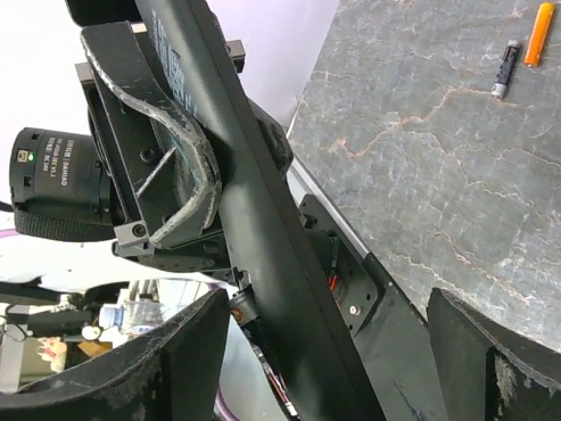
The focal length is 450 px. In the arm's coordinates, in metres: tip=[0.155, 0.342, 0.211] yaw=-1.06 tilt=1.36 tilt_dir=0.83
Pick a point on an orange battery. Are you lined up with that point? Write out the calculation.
Orange battery: pixel (546, 9)
Going straight down, the gripper lands at: (326, 298)
Gap right in the picture: about 0.006 m
Gap up in the picture: about 0.224 m
Picture right, in the arm's axes = (cos(yaw), sin(yaw)) = (cos(-1.06), sin(-1.06)) = (0.489, -0.872)
Picture up, in the arm's axes = (-sin(yaw), cos(yaw)) = (0.872, 0.489)
Move = gap right * picture right + gap up * picture up = 0.006 * (0.489, -0.872) + 0.224 * (0.872, 0.489) = (0.198, 0.104) m
Goal = tip + move = (0.155, 0.342) + (0.198, 0.104) = (0.353, 0.446) m
Distance to move = sqrt(0.198^2 + 0.104^2) = 0.224 m
Lined up (within 0.02 m)? 0.224 >= 0.02, so no
